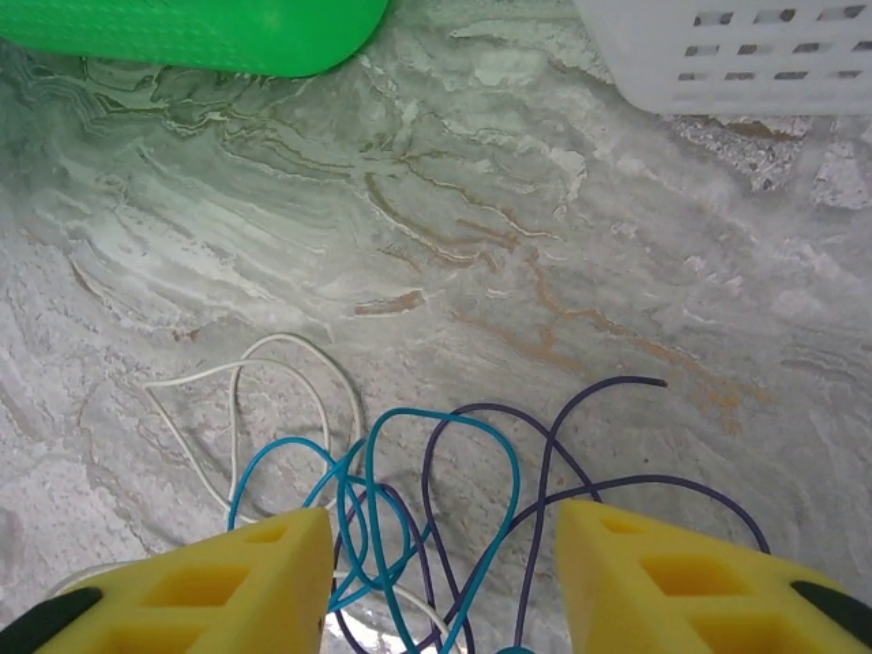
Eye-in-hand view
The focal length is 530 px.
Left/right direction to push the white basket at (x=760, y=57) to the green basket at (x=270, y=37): left.
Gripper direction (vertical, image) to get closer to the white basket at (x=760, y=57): up.
